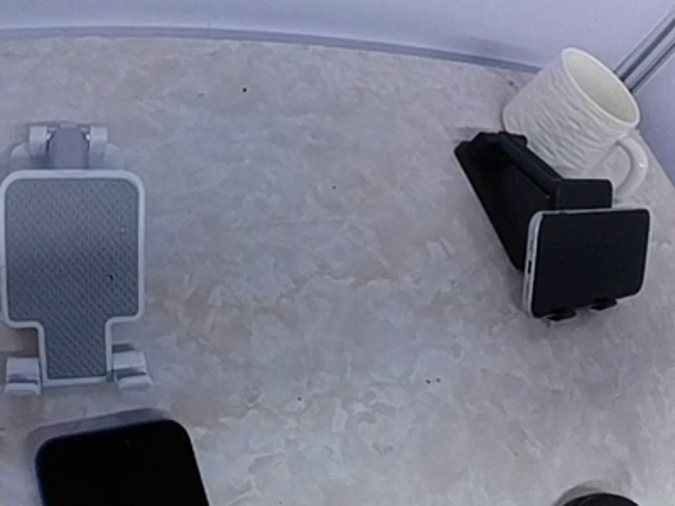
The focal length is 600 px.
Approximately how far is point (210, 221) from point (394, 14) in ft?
0.975

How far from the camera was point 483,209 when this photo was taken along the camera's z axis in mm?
437

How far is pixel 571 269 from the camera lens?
0.382 meters

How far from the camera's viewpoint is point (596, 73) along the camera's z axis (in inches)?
19.12

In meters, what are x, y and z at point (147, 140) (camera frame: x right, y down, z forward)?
(-0.116, -0.069, 0.348)

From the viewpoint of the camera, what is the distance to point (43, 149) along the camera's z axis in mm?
293

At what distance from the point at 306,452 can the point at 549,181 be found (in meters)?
0.254

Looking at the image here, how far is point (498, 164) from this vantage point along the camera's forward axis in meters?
0.450

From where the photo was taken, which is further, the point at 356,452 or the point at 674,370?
the point at 674,370

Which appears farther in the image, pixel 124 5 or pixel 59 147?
pixel 124 5

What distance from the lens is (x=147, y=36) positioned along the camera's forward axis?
0.398 metres

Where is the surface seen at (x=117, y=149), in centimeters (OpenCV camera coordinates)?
(-12.9, -6.2, 33.1)

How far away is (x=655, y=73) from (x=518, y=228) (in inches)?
17.94

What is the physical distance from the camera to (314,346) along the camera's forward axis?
1.043 ft

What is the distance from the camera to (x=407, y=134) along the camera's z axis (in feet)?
1.481

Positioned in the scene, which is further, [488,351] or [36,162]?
[488,351]

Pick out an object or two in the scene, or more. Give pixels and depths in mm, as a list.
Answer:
- white mug [576,113]: 445 mm
- grey holder [71,257]: 242 mm

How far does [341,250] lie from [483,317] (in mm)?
103
